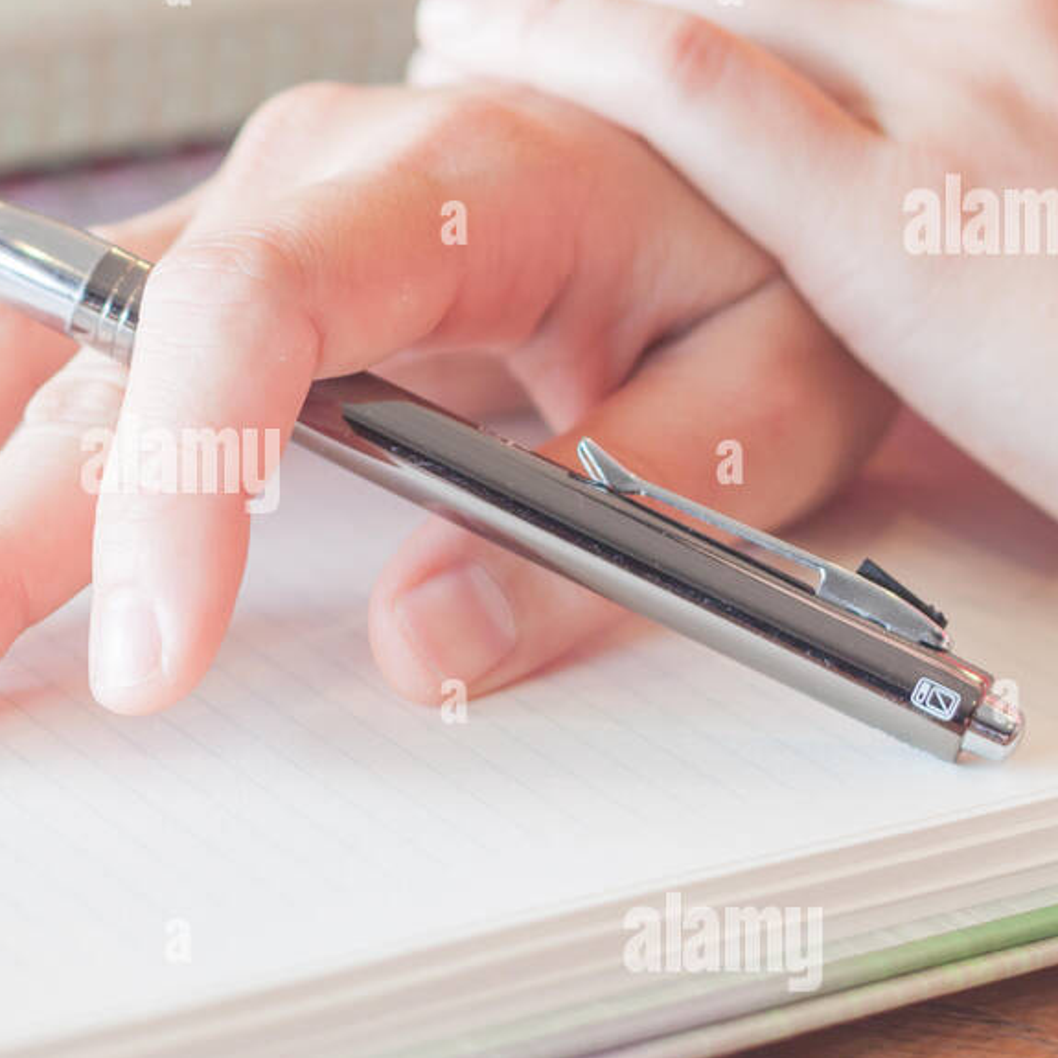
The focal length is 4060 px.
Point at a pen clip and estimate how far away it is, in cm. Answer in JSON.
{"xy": [823, 575], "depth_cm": 42.6}
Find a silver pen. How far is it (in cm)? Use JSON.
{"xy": [552, 505], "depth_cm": 42.7}
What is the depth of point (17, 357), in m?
0.469
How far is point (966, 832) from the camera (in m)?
0.408
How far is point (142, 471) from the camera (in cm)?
41.4
